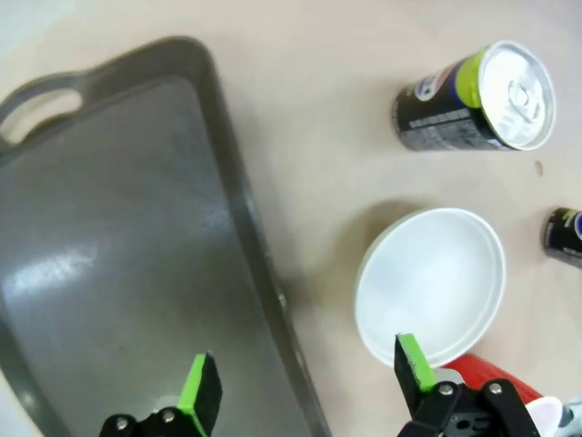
camera to the white bowl at pixel (433,281) distance pls
Measure in centimeters. Format: JSON
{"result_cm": 24.3}
Compute the depth of the black can at pixel (477,96) in camera coordinates. Measure in centimeters. Format: JSON
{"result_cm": 11.6}
i need the depth for point (255,415)
Measure in centimeters. Format: JSON
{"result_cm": 24.8}
Point (553,102) vs point (510,403): is the first one farther from the camera? Format: JSON
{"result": true}
How far is point (363,404) from where the picture was taken (centimeters)? Format: JSON
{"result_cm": 25.8}
Estimate the distance from the camera to point (159,346). Measure in centimeters. Format: JSON
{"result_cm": 23.0}
How far does the black can at pixel (477,96) sit from the white bowl at pixel (433,281) (centimeters)? Format: JSON
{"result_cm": 16.5}
Depth to point (150,351), please. Measure in centimeters. Format: JSON
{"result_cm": 23.0}
